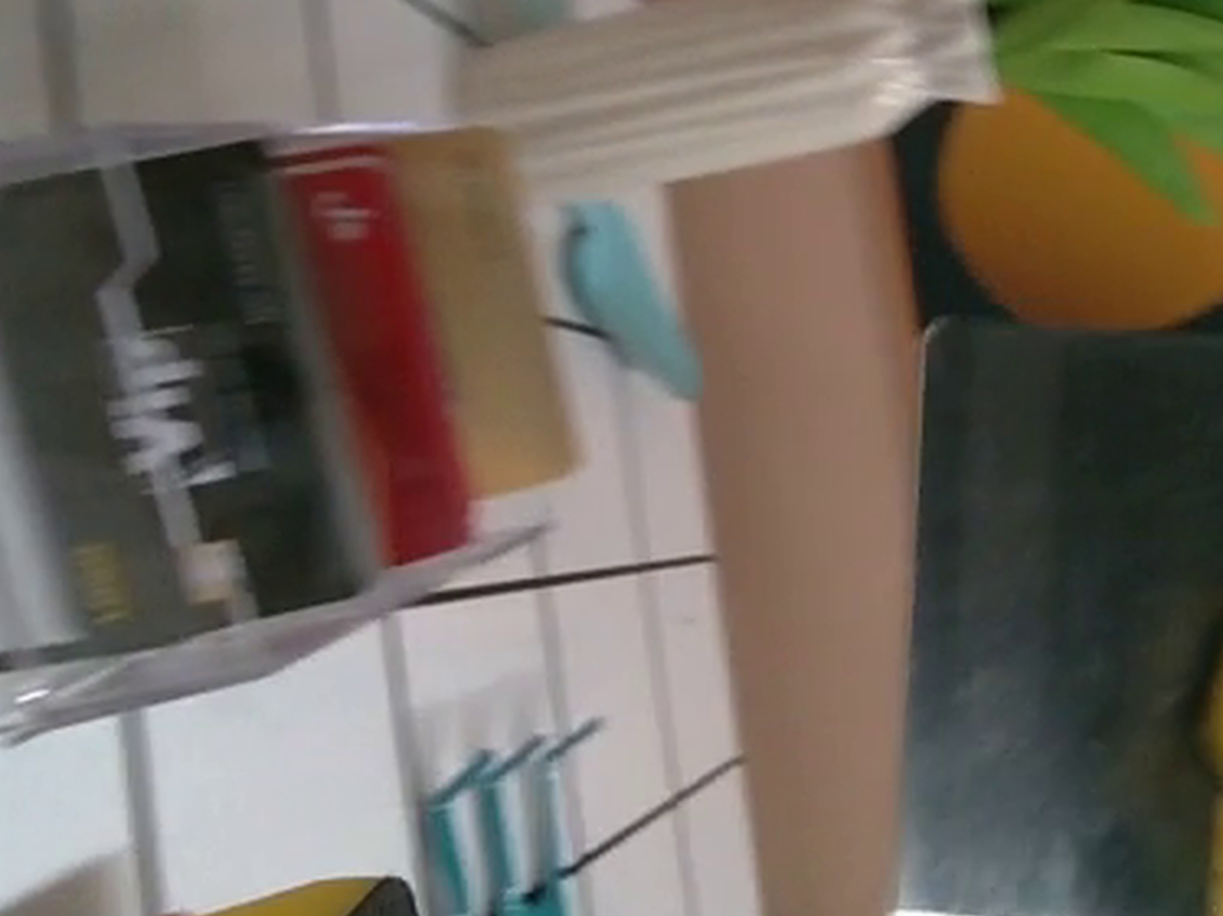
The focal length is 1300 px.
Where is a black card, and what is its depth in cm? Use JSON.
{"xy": [161, 397], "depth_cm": 24.3}
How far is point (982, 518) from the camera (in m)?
0.122
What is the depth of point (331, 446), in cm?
25.6
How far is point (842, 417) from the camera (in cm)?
69.2
